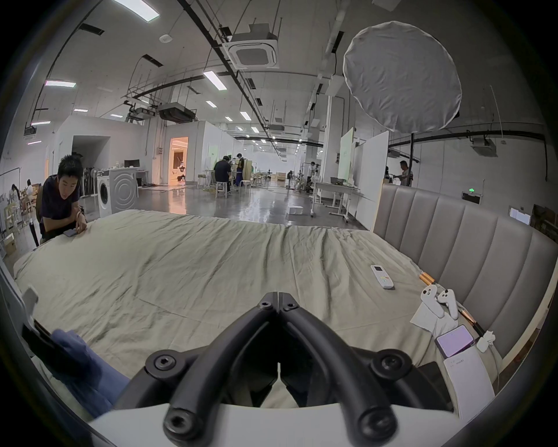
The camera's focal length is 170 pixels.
* **pixel (251, 341) depth value:** 0.06 m
* **nearest pick (pixel (297, 99), pixel (353, 125)):** pixel (353, 125)
* **measured depth of pixel (264, 123):** 7.21 m
* **which nearer pixel (382, 142) or pixel (199, 133):** pixel (382, 142)
* **pixel (380, 128) range from camera:** 5.44 m
